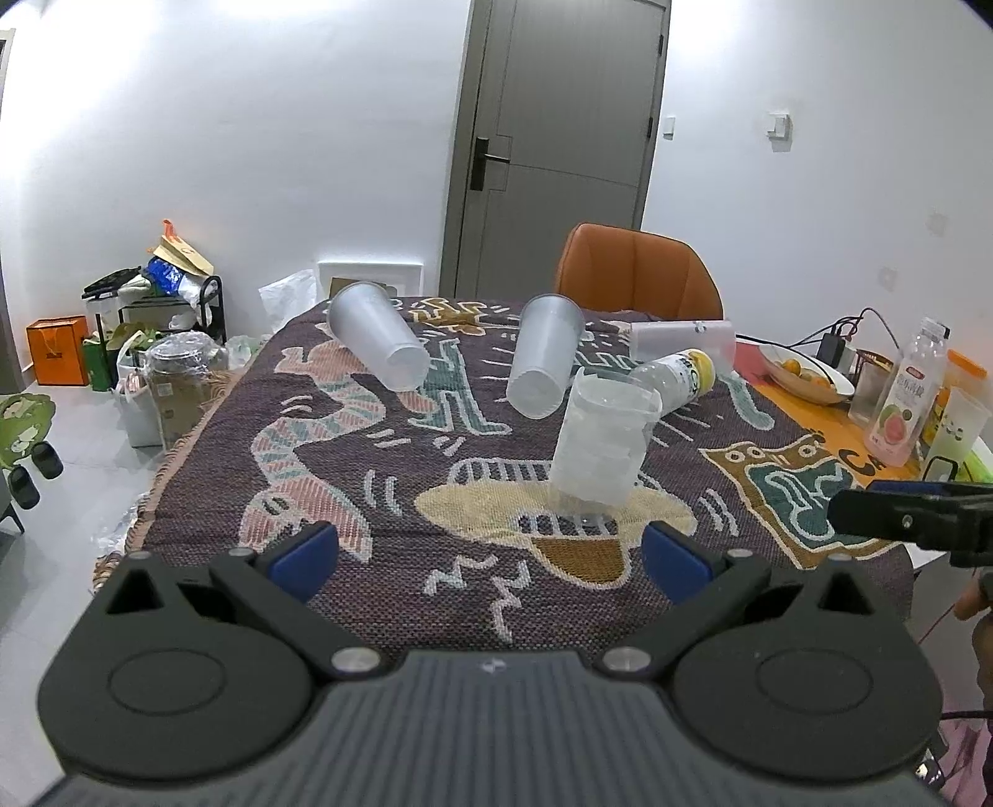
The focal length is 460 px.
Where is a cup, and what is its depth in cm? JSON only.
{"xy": [363, 320], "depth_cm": 48.1}
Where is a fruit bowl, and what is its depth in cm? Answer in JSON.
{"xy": [829, 396], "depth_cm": 62.8}
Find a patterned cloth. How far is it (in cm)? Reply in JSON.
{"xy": [432, 480], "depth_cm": 35.8}
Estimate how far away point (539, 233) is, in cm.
190.8
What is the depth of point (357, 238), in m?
1.792
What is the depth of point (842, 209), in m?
0.839
